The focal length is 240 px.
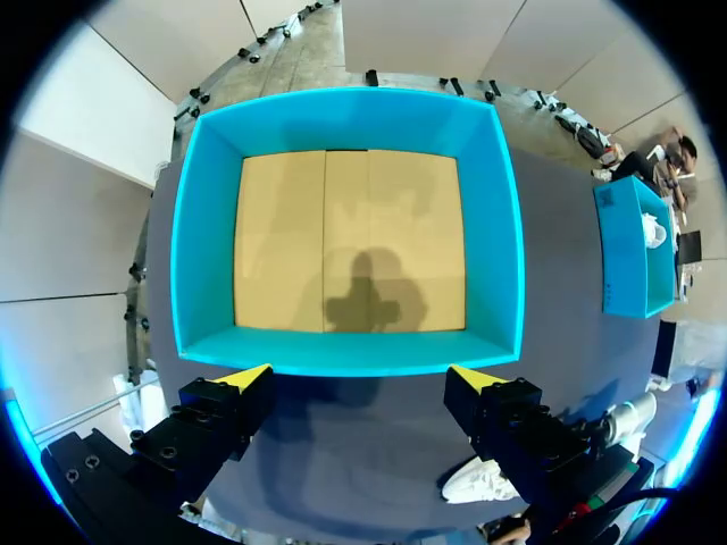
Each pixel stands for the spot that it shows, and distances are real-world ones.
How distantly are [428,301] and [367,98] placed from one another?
0.283m

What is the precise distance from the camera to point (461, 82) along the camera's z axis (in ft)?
3.630

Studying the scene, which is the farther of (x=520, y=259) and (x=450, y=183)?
(x=450, y=183)

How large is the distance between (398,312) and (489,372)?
7.81 inches

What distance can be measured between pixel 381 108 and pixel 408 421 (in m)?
0.459

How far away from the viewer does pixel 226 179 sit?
0.297 metres

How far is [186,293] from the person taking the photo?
0.222 meters

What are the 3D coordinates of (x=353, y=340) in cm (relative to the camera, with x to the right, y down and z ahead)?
(-1.0, 8.1, 30.6)

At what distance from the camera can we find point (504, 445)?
0.155 feet

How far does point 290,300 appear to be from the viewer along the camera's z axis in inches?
13.35

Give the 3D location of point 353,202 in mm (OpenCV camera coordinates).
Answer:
(-11, -110, 340)

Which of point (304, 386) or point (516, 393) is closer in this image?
point (516, 393)

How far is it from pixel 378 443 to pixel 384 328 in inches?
8.37

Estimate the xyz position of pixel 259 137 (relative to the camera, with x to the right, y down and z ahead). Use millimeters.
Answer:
(-149, -204, 284)

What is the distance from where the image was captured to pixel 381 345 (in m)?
0.276

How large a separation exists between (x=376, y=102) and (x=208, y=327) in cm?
34.8

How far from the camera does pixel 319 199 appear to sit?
0.339 meters

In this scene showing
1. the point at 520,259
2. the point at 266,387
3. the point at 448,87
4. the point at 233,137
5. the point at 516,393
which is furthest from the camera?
the point at 448,87

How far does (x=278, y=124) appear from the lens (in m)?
0.258

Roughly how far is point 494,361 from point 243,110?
39.7 cm

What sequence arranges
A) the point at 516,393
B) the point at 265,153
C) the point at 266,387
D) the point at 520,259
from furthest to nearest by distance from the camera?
the point at 265,153
the point at 520,259
the point at 266,387
the point at 516,393

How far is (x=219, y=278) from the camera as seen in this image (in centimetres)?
29.9
